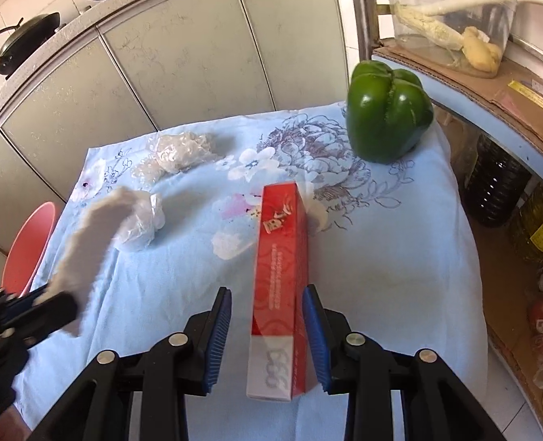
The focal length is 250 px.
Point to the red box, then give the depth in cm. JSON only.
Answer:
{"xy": [279, 262], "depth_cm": 13.9}

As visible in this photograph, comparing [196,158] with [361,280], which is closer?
[361,280]

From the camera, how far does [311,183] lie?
215mm

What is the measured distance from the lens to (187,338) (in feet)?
0.25

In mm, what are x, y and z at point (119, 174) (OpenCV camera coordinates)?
(-217, -67, 304)

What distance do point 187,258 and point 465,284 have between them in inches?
8.70

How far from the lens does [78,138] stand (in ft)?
1.73

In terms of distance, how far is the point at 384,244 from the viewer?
0.556 feet

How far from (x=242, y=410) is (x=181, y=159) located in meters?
0.23

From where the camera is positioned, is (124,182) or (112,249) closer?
(112,249)

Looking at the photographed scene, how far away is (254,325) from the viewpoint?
0.12 metres

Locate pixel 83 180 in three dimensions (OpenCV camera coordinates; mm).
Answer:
(-316, -70, 329)

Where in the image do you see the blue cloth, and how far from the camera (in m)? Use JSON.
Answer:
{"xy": [386, 286], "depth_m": 0.151}

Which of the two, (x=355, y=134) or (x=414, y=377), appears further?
(x=355, y=134)

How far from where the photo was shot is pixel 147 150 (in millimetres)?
304

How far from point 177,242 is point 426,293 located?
0.21 metres

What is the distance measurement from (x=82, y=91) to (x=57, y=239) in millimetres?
463

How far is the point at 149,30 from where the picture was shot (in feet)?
1.49

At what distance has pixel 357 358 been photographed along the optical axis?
0.07m
